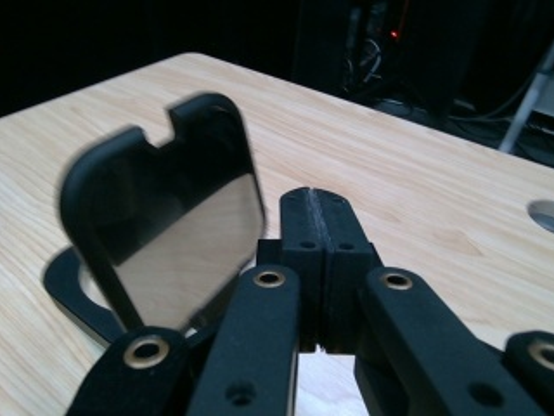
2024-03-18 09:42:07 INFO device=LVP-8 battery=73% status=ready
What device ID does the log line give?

LVP-8

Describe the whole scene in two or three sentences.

A black robotic gripper reaches over a light wood-grain tabletop. To its left stands a black-framed, glossy panel with a notch in its top edge, reflecting the table. The background is dark, with some cables and a small red light.

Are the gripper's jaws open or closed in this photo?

The gripper's jaws are closed.

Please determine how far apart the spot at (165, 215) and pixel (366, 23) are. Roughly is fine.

176 centimetres

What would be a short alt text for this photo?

Black gripper beside a reflective panel on a wooden table

